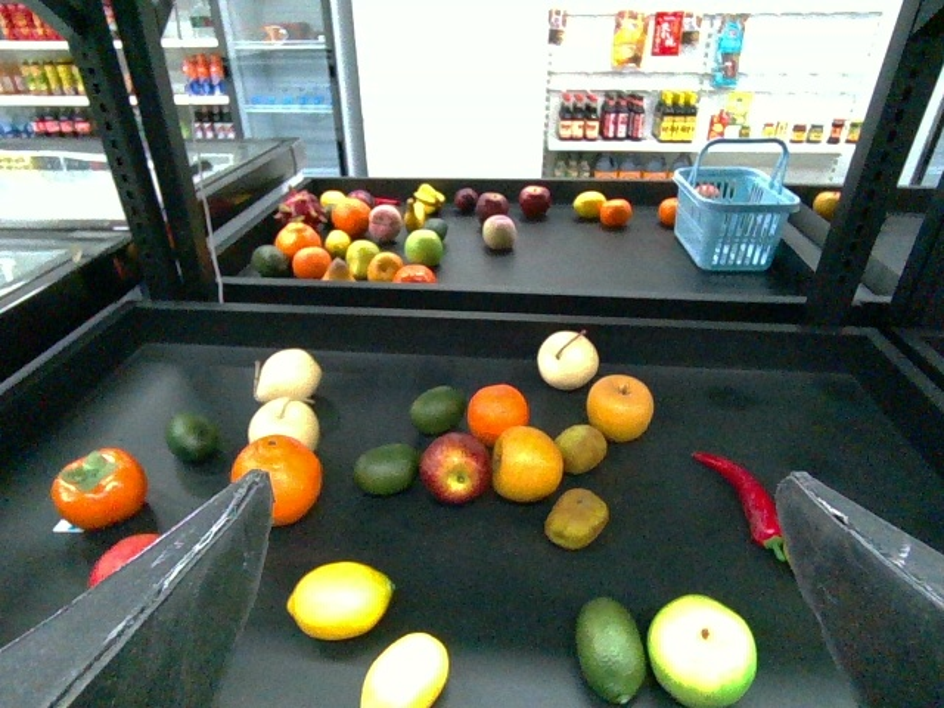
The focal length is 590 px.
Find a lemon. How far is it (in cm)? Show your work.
Position in the image: (339, 601)
Edges: (300, 581), (378, 620)
Span in pixels = sqrt((378 - 300)^2 + (620 - 581)^2) = 87 px
Physical span: about 8.0 cm
Distance from the camera = focal length * physical span / span in pixels = 590 * 8.0 / 87 = 54.3 cm
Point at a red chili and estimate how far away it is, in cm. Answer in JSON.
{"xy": [758, 505], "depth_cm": 64.4}
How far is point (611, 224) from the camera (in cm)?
153.9
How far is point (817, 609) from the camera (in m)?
0.09
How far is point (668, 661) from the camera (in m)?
0.47
